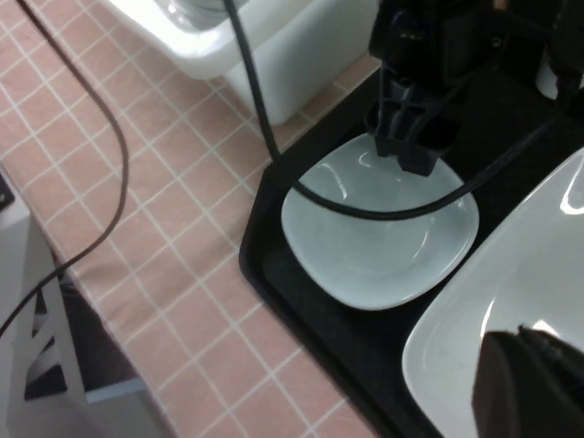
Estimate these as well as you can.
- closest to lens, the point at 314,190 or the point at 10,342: the point at 314,190
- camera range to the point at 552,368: 3.6 inches
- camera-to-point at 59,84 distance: 22.6 inches
